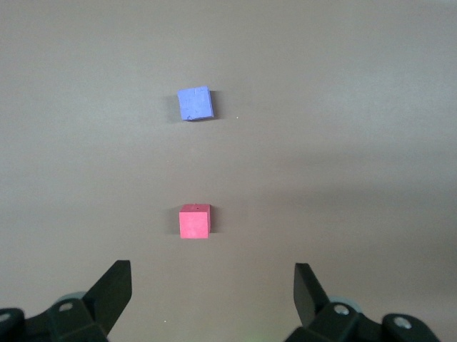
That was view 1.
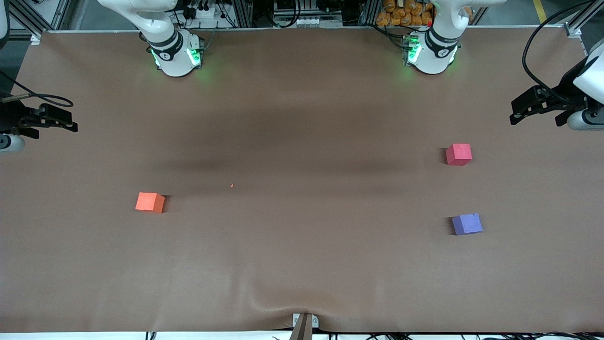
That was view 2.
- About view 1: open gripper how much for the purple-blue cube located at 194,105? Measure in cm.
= 6.3
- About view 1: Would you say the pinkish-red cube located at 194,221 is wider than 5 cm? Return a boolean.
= True
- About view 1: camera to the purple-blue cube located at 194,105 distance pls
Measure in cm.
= 54.6
